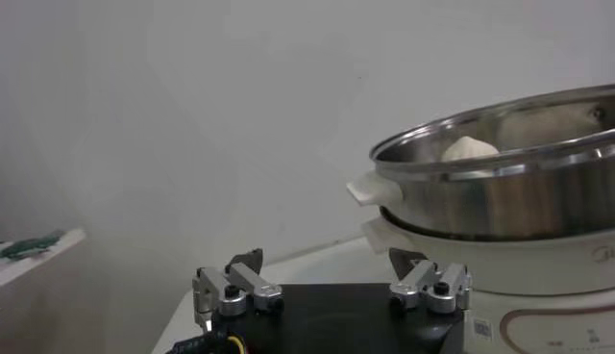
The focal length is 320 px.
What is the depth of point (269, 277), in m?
0.627
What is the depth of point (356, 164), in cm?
66.1
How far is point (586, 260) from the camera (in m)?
0.243
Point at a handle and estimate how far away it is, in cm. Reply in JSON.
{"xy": [375, 190], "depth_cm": 32.8}
